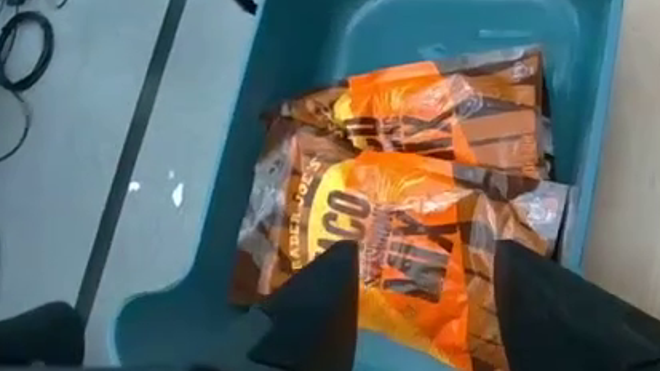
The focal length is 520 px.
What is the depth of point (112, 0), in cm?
172.6
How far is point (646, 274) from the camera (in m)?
0.183
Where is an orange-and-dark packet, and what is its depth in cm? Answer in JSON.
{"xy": [429, 210], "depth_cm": 18.8}
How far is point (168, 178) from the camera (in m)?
1.444
